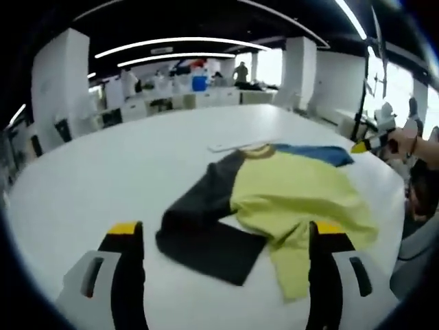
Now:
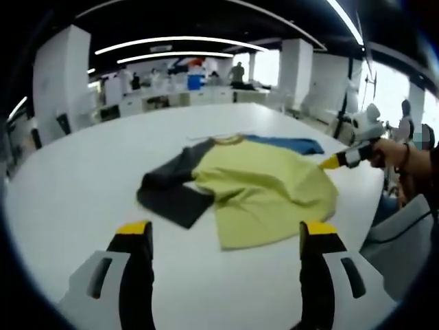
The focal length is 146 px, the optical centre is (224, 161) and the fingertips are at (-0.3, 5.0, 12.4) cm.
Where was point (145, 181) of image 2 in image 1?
[169, 221]
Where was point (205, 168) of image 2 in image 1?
[245, 196]
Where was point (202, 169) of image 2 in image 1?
[242, 198]
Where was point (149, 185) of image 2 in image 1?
[176, 228]
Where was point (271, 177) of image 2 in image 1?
[324, 201]
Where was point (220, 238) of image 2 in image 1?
[281, 288]
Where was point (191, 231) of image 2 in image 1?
[246, 287]
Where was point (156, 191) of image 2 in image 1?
[187, 235]
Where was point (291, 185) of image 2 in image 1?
[345, 208]
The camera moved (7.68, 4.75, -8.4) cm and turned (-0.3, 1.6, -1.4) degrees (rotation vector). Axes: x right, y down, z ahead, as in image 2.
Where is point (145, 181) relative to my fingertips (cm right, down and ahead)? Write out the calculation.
In image 1: (169, 221)
Lens distortion: too large to triangulate
Depth ≈ 28.2 cm
Right of the camera ≈ -17.1 cm
Down from the camera ≈ 4.2 cm
From the fingertips = (right, down, depth) - fingertips = (-17.1, 4.2, 28.2) - (-0.3, 5.0, 12.4) = (-16.8, -0.8, 15.8) cm
Between the fingers? no
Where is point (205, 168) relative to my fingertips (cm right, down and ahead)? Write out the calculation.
In image 1: (245, 196)
Lens distortion: small
With the camera's turn undone = (245, 196) rotated by (0.3, -1.6, 1.4) degrees = (240, 196)
Disparity in x = 240 - 205 = 35 px
Pixels from centre = 240 - 224 = 16 px
Depth = (focal length × move right - pixels from centre × move ahead) / disparity = (146 × 7.68 - 16 × (-8.4)) / 35 = (1121.28 - (-134.4)) / 35 = 1255.68 / 35 = 35.9 cm
Right of the camera ≈ -4.8 cm
Down from the camera ≈ 1.7 cm
From the fingertips = (right, down, depth) - fingertips = (-4.8, 1.7, 35.9) - (-0.3, 5.0, 12.4) = (-4.5, -3.3, 23.5) cm
Between the fingers? no
